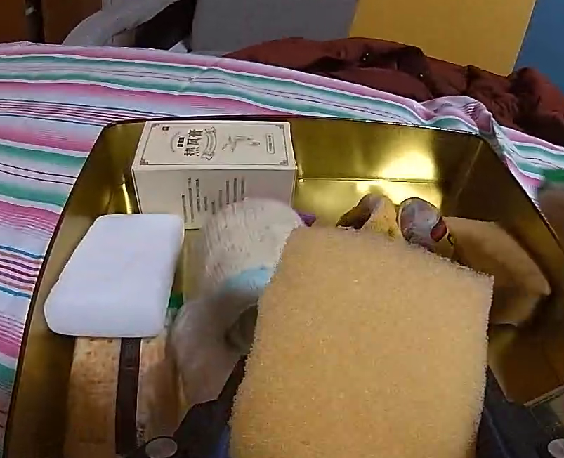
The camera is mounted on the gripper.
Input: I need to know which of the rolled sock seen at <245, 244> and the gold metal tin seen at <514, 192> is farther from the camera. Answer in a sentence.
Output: The gold metal tin is further away.
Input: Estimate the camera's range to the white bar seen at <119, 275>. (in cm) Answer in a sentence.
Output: It's 20.3 cm away.
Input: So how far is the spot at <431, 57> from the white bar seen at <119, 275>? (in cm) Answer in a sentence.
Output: The distance is about 88.1 cm.
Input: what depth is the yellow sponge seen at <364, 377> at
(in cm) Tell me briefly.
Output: Estimated at 8.6 cm.
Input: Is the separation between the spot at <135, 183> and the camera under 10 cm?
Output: No
